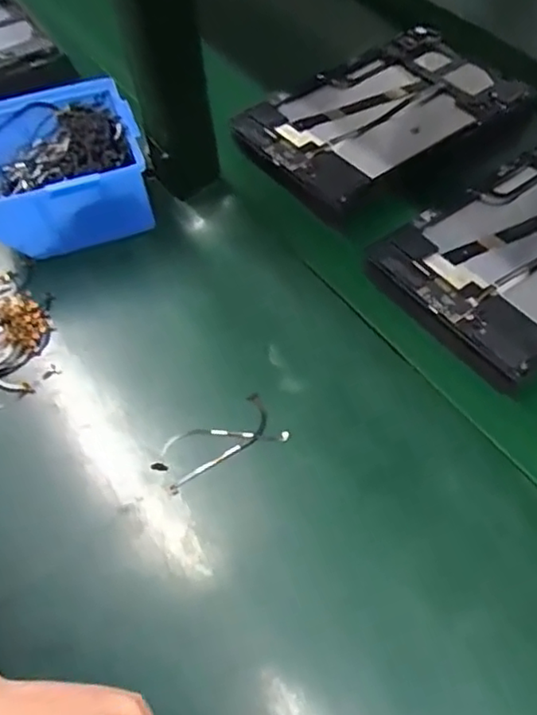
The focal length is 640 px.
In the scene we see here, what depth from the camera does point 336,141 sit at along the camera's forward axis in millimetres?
558

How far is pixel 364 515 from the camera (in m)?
0.427

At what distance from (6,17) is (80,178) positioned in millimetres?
353

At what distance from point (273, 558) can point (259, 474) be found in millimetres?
63

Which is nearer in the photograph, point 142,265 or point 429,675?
point 429,675

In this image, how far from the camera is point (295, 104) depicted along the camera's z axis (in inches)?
24.03

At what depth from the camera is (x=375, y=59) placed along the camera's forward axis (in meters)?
0.658

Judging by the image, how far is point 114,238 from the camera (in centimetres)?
54.0

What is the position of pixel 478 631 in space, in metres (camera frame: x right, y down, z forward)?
(0.139, 0.182, 0.403)

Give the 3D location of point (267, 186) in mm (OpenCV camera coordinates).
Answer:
(0, -143, 549)

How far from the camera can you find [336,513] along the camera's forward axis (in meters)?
0.429

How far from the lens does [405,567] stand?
42.3 centimetres

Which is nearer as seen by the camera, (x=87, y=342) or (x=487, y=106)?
(x=87, y=342)

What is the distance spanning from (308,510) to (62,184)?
11.55 inches

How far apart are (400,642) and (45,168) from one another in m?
0.445

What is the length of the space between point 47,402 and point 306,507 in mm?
190

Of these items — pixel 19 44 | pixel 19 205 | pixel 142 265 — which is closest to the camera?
pixel 19 205

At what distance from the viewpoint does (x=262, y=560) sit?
432 millimetres

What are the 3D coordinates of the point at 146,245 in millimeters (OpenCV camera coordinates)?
(-99, -91, 541)

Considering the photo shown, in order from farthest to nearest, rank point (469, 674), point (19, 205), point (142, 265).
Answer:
point (142, 265)
point (19, 205)
point (469, 674)

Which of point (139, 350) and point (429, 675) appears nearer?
point (429, 675)

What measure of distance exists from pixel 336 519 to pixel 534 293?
21.0 centimetres

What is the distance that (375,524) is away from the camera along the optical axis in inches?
16.82
